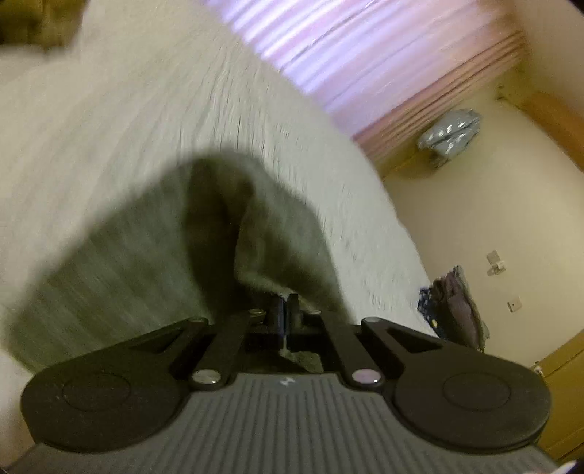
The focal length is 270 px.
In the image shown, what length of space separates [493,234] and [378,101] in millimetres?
1364

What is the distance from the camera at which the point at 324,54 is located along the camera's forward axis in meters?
1.527

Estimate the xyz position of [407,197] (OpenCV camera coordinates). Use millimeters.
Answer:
(1096, -324, 2294)

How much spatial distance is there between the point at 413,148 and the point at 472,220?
825 millimetres

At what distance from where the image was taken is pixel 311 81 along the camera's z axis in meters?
1.683

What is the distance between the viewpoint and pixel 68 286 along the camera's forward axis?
96mm

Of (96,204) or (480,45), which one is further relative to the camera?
(480,45)

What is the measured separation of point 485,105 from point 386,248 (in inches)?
93.55

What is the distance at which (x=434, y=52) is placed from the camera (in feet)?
4.912

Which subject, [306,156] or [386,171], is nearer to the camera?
[306,156]

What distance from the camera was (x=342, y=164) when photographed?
87.3cm

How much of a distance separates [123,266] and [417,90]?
7.509 ft

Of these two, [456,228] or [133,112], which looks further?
[456,228]

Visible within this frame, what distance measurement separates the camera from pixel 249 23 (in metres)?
1.301

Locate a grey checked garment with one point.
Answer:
(153, 248)

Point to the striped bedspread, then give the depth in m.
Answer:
(127, 120), 0.182 m

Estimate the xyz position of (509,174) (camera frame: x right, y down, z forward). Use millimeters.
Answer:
(1829, -480, 1627)

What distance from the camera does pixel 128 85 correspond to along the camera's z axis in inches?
9.51

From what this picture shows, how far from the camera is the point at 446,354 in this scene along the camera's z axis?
0.060m
